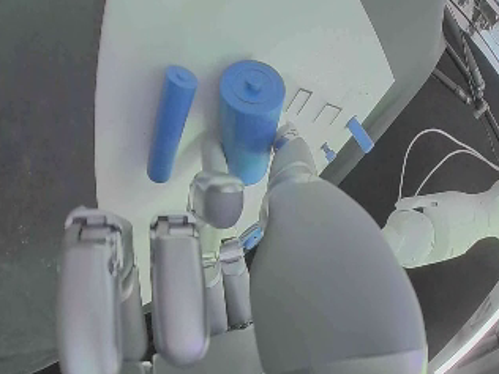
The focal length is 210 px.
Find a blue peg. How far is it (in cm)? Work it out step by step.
Position in the image: (171, 125)
Edge pixels: (160, 181), (183, 68)
Size in the image = √((183 − 160)² + (181 − 68)²) = 115 px
Physical size ≈ 5.1 cm
Depth = focal length × physical size ÷ size in the image = 210 × 5.1 ÷ 115 = 9.3 cm
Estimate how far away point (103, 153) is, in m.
0.09
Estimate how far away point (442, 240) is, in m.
0.31
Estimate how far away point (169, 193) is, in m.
0.14
